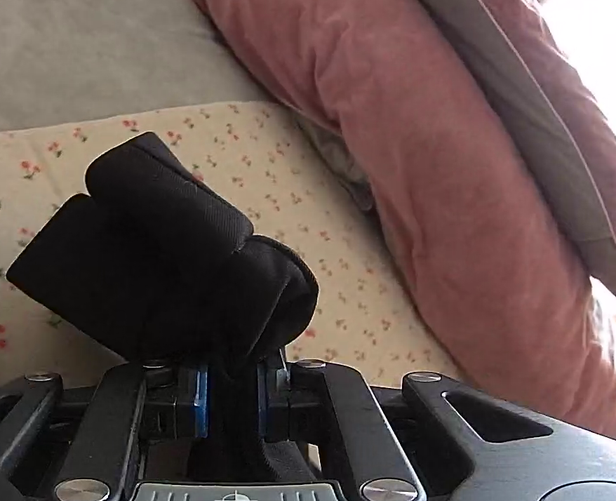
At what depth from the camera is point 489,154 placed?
1.829ft

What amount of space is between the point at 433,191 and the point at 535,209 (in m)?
0.142

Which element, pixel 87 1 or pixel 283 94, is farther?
pixel 283 94

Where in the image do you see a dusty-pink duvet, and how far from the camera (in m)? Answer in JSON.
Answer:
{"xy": [364, 78], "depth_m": 0.546}

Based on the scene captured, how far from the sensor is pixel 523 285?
0.545m

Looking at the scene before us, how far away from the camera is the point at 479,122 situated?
57.0 centimetres

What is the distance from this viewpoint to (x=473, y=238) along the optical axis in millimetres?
547

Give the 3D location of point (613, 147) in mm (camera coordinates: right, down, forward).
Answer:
(385, -118, 564)

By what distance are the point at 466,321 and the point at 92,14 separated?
1.625 ft

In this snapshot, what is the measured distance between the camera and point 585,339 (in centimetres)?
57.1

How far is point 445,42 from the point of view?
2.030 ft

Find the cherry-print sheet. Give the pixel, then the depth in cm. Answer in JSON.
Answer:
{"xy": [308, 218], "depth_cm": 52.5}

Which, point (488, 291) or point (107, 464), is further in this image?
point (488, 291)

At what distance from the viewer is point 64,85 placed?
35.1 centimetres

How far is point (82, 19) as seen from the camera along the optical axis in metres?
0.400

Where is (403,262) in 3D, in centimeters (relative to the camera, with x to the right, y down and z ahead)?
(10.9, 1.4, 59.7)

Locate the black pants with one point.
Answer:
(168, 267)

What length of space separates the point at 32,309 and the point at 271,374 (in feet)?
0.653

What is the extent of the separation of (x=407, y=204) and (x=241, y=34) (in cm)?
27.3

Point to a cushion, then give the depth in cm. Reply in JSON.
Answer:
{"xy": [504, 64], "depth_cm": 58.8}

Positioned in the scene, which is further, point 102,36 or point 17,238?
point 102,36
